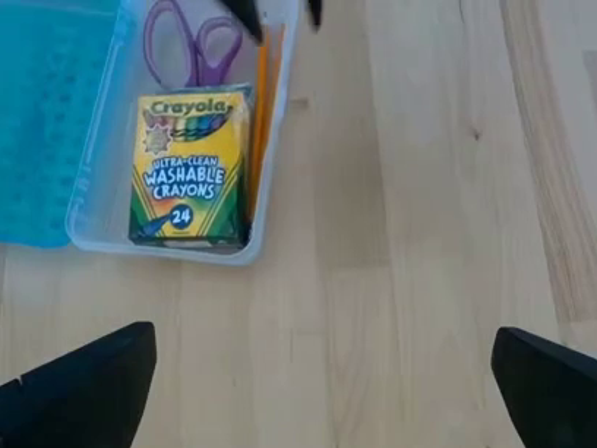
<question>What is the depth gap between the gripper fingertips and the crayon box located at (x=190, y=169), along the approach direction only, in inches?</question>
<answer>8.0 inches</answer>
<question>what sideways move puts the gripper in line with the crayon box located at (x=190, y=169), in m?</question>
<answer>left: 0.068 metres</answer>
